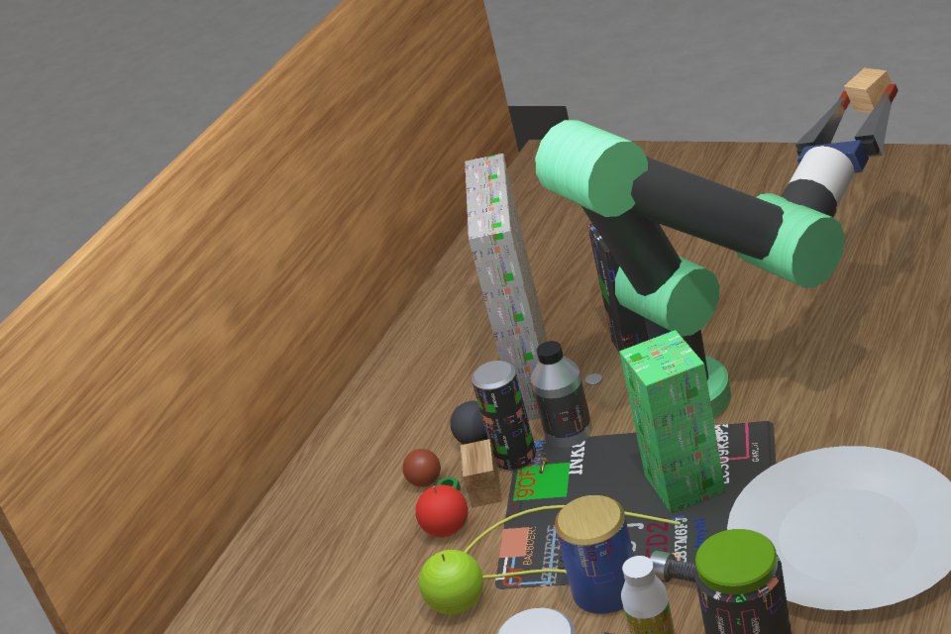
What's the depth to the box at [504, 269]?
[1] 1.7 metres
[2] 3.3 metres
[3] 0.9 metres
[1] 1.7 metres
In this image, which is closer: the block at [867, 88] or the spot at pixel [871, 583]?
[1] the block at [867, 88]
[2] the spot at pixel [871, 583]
[2] the spot at pixel [871, 583]
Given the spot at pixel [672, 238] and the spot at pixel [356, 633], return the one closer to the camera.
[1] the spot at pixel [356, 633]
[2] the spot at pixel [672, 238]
[1] the spot at pixel [356, 633]
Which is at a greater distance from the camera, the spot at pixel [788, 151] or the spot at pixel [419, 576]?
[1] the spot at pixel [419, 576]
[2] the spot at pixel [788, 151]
[2] the spot at pixel [788, 151]
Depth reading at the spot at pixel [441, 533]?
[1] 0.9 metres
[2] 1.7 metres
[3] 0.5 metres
[2] 1.7 metres
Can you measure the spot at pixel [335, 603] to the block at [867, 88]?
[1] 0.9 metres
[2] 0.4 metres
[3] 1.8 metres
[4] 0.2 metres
[1] 0.9 metres
